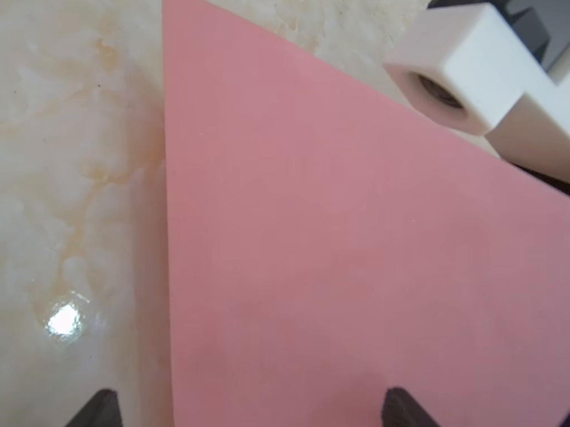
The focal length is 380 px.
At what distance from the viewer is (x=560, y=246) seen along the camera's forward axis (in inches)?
4.51

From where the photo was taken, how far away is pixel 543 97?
10.9 centimetres

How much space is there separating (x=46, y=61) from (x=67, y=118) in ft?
0.09

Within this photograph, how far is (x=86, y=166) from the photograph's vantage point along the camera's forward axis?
0.487 ft

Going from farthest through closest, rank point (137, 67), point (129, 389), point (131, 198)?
1. point (137, 67)
2. point (131, 198)
3. point (129, 389)

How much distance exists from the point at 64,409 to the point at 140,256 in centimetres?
5.5

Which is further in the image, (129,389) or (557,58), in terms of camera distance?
(129,389)

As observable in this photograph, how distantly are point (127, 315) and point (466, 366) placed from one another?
0.377ft

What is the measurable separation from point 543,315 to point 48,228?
0.16 metres

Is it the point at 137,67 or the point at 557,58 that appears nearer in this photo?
the point at 557,58

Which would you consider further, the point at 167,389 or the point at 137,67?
the point at 137,67

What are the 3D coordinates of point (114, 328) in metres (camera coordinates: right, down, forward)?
(-0.064, 0.040, 0.136)

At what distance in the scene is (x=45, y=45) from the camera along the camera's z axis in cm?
15.4

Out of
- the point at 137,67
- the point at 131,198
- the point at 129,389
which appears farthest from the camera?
the point at 137,67

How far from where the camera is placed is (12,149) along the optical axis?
0.435 feet

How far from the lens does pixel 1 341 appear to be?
11.4 cm

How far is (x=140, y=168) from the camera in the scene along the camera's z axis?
0.538 feet

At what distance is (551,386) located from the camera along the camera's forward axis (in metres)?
0.11

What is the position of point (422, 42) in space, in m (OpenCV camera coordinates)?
(0.039, -0.047, 0.111)

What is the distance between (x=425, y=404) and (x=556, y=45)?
0.328ft

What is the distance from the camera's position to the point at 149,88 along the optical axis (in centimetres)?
18.1

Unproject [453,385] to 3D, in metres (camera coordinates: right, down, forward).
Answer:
(0.047, 0.045, 0.113)

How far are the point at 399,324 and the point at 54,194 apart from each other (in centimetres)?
13.0
